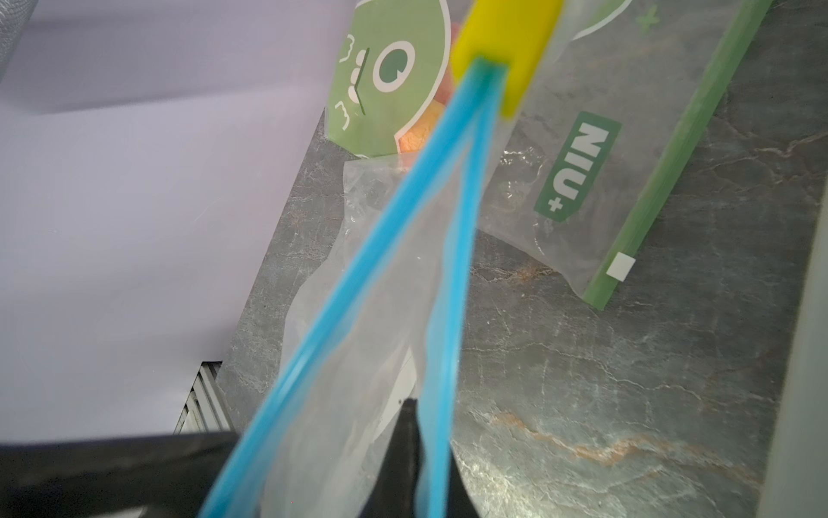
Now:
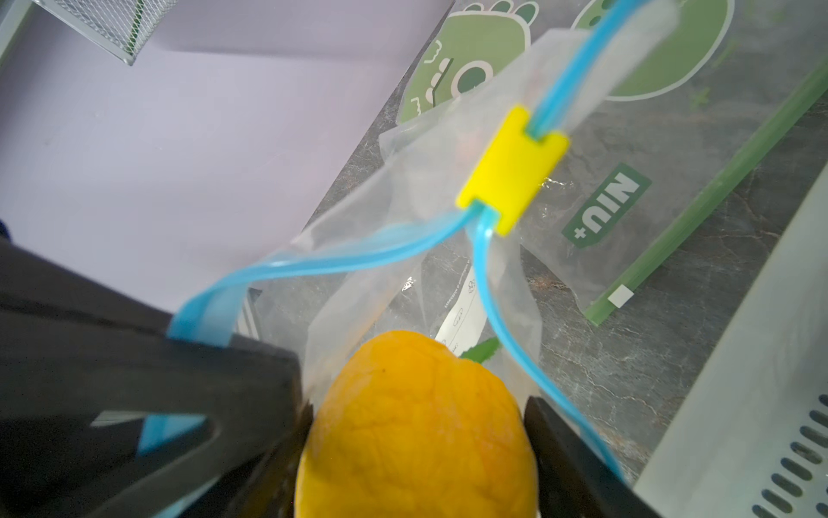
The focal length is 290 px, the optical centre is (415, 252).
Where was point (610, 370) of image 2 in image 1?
[630, 358]
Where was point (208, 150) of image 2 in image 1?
[115, 218]
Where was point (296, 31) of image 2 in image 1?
[195, 64]
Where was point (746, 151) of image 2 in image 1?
[717, 63]
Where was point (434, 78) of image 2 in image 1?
[353, 75]
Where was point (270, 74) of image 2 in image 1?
[175, 117]
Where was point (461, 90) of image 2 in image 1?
[385, 79]
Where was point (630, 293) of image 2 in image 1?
[631, 260]
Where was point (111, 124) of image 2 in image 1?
out of view
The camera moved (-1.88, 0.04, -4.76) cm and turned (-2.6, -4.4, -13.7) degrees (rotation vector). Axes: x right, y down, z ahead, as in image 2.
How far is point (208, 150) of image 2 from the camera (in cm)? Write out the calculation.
In image 1: (115, 218)
Lens distortion: small
Without the rotation = (115, 218) rotated by (2.6, 4.4, 13.7) degrees = (171, 144)
Parallax in x = 171 − 208 = -37 px
Pixels from centre = 171 − 415 = -244 px
Depth = (focal length × move right − pixels from centre × move ahead) / parallax = (290 × (-1.88) − (-244) × (-4.76)) / (-37) = (-545.2 − 1161.44) / (-37) = -1706.64 / (-37) = 46.1 cm
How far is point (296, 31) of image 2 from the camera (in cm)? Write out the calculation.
In image 1: (195, 64)
Lens distortion: small, but non-square pixels can throw off triangulation
Depth by eye ≈ 45.9 cm
